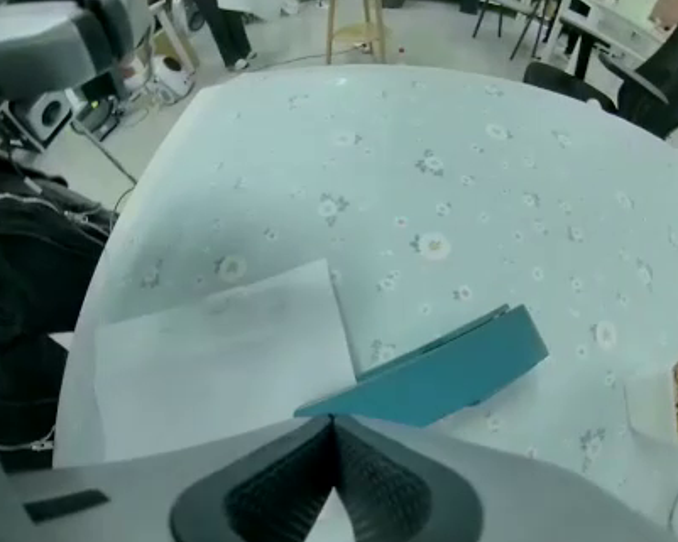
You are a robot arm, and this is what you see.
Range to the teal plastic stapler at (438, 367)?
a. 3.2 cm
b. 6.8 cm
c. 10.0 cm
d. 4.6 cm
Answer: c
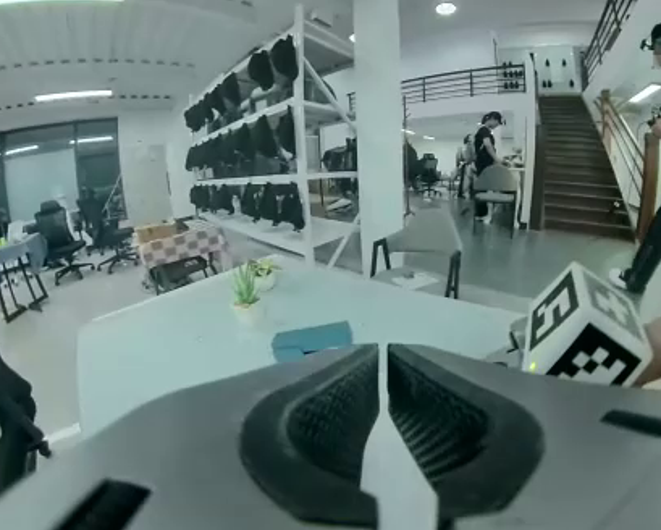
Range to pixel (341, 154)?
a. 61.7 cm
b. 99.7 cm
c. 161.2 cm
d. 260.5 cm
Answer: c
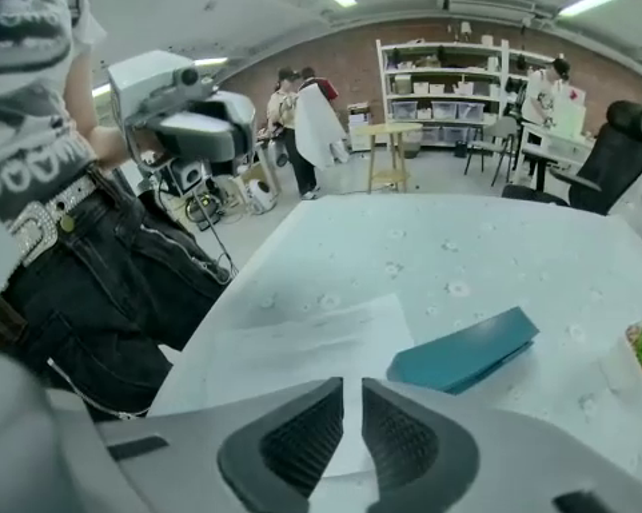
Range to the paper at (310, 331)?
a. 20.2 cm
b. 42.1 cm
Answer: a
